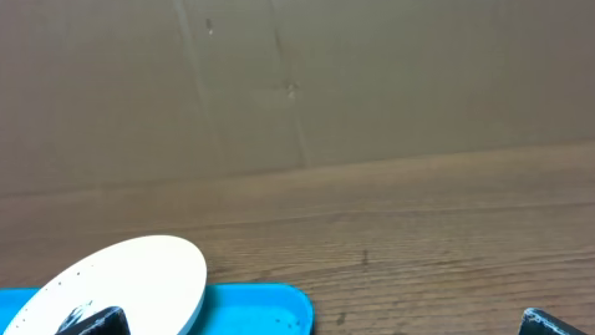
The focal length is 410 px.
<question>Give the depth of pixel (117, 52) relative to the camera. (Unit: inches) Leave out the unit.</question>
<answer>25.5</answer>
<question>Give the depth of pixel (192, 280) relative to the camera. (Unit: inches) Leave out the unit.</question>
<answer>14.9</answer>
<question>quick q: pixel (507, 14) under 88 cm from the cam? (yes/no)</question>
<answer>yes</answer>
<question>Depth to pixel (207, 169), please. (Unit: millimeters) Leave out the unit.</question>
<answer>697</answer>
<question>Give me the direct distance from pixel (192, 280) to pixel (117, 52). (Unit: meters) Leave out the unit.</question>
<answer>0.430</answer>
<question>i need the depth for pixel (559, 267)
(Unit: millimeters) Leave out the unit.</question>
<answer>337</answer>
